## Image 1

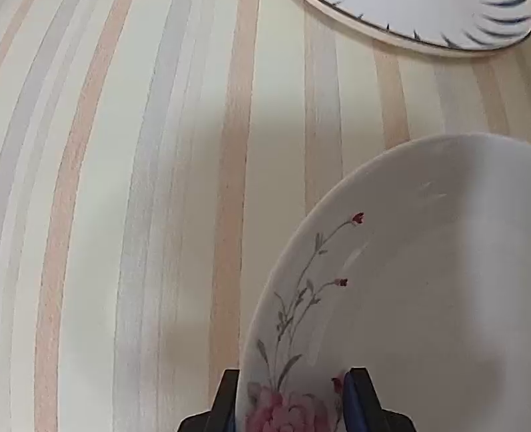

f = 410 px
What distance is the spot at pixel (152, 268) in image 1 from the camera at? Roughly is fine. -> 169 millimeters
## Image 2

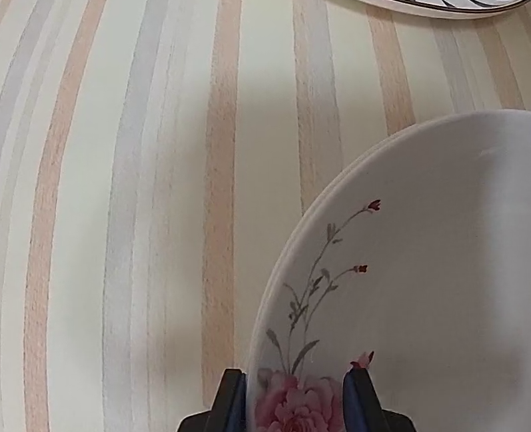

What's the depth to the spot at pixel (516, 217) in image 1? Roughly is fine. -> 143 millimeters
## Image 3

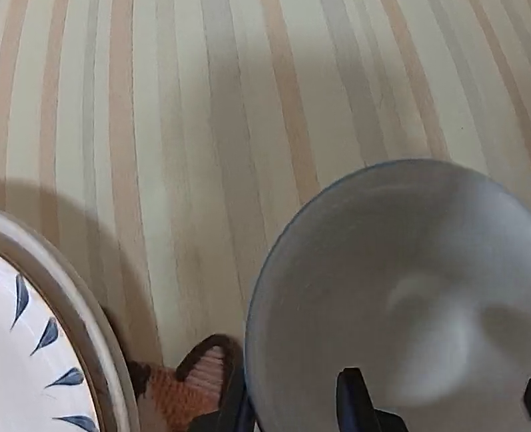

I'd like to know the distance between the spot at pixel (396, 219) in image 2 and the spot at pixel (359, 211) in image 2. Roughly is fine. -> 17 millimeters
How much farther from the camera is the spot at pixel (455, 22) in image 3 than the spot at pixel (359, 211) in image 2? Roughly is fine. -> 138 millimeters
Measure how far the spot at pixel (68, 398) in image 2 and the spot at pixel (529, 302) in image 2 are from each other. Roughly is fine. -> 194 millimeters
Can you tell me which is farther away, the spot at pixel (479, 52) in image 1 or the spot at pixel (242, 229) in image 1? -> The spot at pixel (479, 52) in image 1
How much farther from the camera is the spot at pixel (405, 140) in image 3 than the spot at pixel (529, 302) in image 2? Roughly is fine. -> 90 millimeters
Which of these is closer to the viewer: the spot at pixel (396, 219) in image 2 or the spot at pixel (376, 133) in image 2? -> The spot at pixel (396, 219) in image 2
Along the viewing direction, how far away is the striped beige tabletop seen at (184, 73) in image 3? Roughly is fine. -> 224 millimeters
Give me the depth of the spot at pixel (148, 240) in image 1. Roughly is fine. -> 173 millimeters
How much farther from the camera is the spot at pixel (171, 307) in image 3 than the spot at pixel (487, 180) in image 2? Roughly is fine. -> 59 millimeters
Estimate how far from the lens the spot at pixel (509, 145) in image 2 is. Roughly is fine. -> 126 millimeters
